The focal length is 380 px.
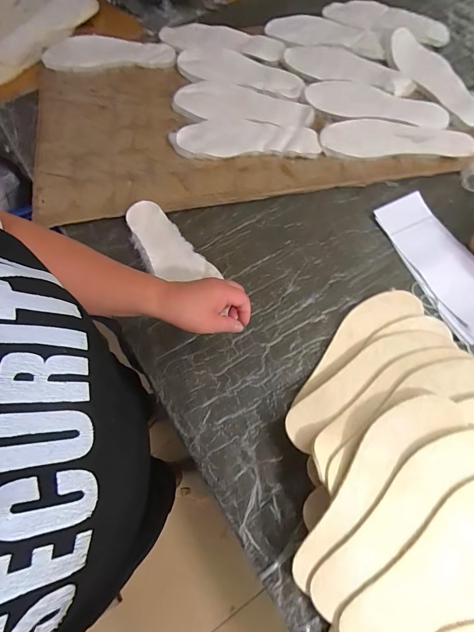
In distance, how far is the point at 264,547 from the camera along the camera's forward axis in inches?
18.14

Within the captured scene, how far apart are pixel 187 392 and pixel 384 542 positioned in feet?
0.98

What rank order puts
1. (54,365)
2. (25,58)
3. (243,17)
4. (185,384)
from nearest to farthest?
(54,365) → (185,384) → (25,58) → (243,17)

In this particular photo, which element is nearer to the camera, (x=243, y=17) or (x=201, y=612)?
(x=243, y=17)

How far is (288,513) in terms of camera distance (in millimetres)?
475

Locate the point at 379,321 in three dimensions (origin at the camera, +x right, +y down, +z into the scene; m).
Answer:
(0.216, 0.008, 0.572)

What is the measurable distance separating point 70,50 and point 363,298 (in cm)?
78.1

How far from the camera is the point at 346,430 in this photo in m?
0.46

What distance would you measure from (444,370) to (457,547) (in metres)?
0.21

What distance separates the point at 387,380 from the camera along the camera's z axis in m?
0.50

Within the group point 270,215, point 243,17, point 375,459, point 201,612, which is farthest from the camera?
point 201,612

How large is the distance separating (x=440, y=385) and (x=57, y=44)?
963 millimetres

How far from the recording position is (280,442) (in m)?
0.51

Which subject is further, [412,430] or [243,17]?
[243,17]

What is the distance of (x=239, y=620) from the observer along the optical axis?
1.04m

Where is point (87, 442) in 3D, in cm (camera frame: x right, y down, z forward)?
(-10.9, 9.2, 27.7)

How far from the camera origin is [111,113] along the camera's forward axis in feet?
2.48

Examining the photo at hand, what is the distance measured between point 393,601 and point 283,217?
1.796 feet

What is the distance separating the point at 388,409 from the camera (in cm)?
46.2

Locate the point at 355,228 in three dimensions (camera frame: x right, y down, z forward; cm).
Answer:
(20.5, -15.1, 65.3)

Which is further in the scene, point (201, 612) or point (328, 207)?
point (201, 612)

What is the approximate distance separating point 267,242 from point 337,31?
54.0 cm

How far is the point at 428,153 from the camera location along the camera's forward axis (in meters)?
0.69
